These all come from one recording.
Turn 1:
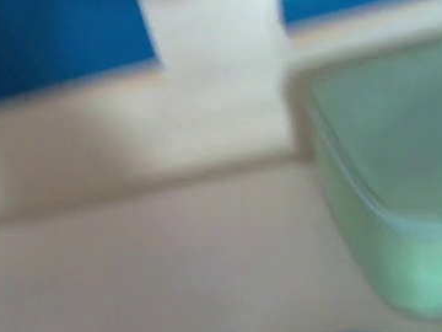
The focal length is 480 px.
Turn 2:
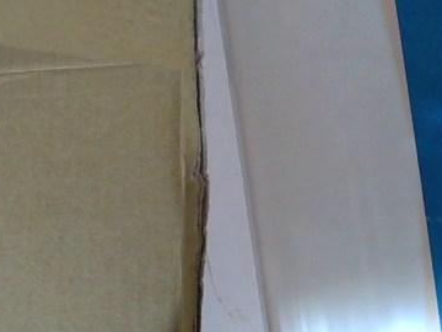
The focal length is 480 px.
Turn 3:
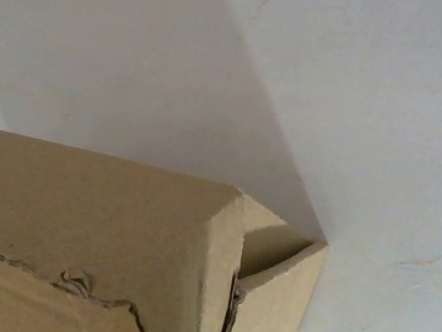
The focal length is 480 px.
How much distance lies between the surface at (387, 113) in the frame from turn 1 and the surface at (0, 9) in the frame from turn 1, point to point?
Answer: A string stretched from the surface at (387, 113) in the frame from turn 1 to the surface at (0, 9) in the frame from turn 1 would measure 366 millimeters.
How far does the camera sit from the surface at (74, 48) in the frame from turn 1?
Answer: The surface at (74, 48) in the frame from turn 1 lies at roughly 488 millimeters from the camera.
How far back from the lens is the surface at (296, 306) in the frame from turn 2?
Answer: The estimated depth of the surface at (296, 306) in the frame from turn 2 from the camera is 430 millimeters.
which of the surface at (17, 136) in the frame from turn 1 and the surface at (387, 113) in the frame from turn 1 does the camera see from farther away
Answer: Of the surface at (17, 136) in the frame from turn 1 and the surface at (387, 113) in the frame from turn 1, the more remote from the camera is the surface at (17, 136) in the frame from turn 1.
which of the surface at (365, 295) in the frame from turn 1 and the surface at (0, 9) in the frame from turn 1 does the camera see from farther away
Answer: Depth comparison of the surface at (365, 295) in the frame from turn 1 and the surface at (0, 9) in the frame from turn 1: the farther is the surface at (0, 9) in the frame from turn 1.
